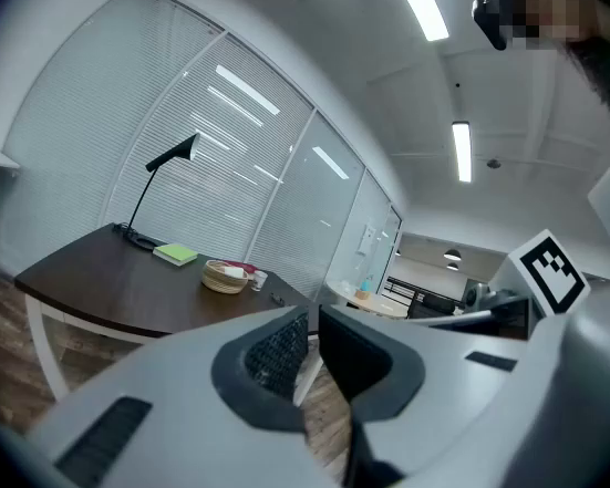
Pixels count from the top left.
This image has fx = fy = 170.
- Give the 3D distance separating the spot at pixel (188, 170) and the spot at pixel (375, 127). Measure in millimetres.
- ~2466 mm
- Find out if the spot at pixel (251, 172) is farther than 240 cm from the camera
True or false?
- false
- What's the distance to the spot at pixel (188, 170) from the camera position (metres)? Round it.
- ~0.92 m
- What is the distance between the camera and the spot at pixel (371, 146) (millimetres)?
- ~2043 mm
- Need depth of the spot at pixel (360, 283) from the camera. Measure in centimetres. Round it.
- ~275 cm
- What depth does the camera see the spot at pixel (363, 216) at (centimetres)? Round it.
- ~229 cm
